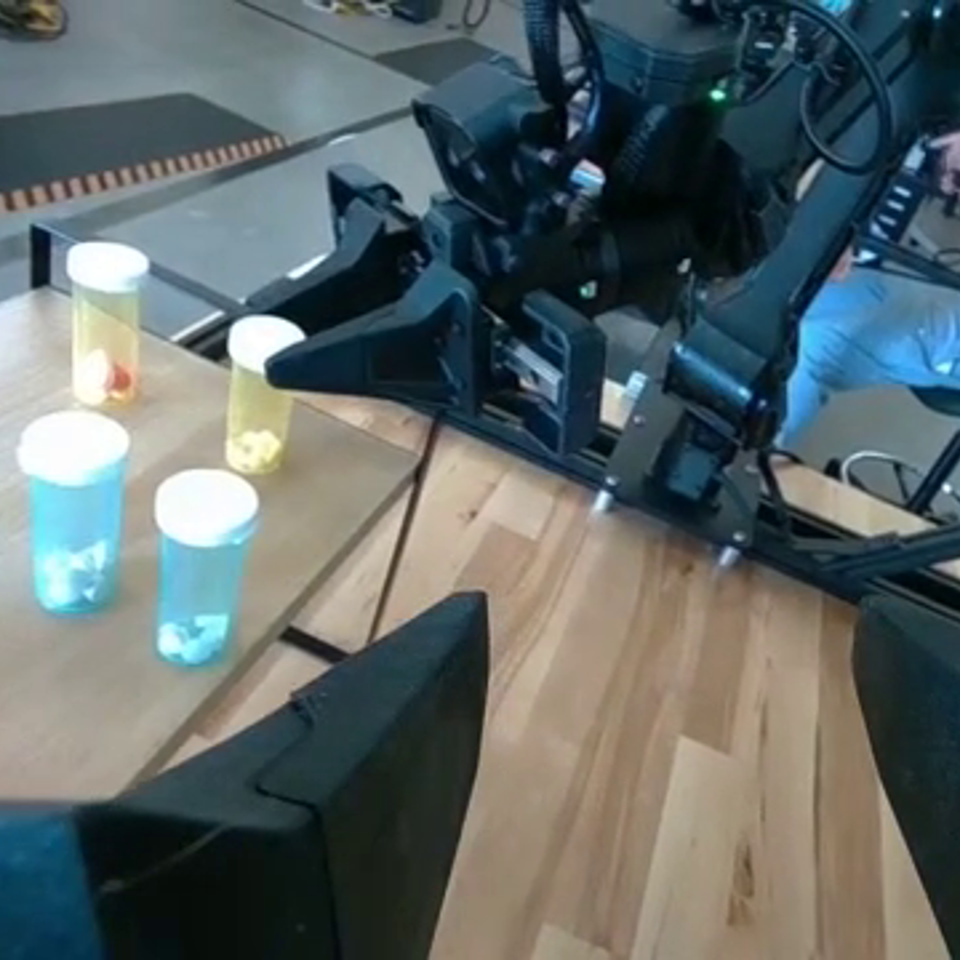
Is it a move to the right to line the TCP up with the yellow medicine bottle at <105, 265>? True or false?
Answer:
false
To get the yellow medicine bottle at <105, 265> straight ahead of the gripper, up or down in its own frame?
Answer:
up
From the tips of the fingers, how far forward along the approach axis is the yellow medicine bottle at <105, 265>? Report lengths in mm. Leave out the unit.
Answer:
235
